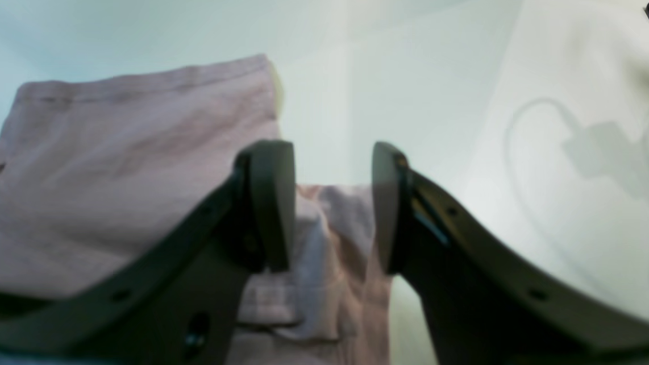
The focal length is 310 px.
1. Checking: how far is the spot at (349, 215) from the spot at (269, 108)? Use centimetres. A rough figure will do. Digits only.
10
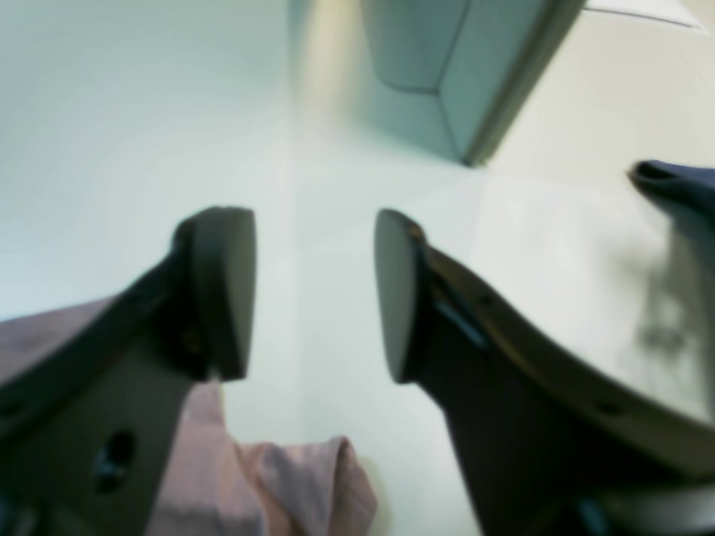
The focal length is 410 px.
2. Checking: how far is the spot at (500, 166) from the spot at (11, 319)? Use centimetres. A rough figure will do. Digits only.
38
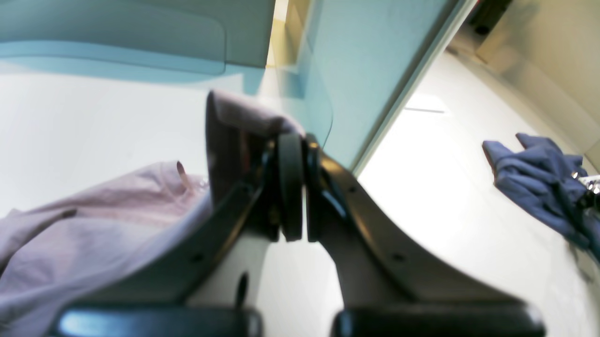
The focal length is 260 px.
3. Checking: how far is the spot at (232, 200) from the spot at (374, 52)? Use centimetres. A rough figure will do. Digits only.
30
